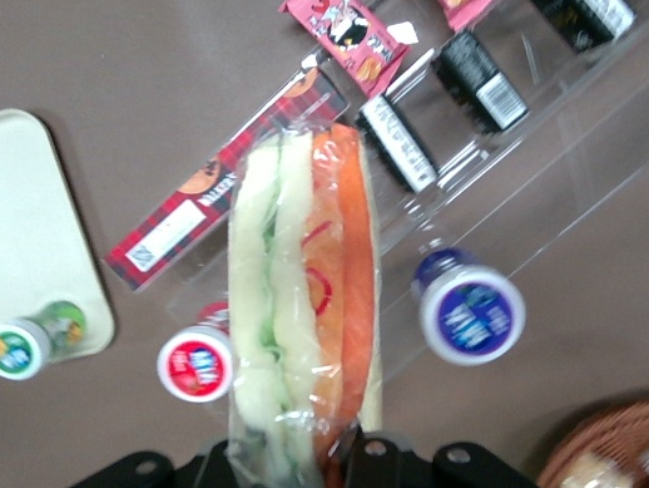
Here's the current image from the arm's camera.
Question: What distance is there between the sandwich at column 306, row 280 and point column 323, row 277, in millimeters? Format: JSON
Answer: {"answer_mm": 5}

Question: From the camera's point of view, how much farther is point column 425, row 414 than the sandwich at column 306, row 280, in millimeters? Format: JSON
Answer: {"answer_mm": 402}

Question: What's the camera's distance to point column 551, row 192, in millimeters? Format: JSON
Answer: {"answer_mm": 479}

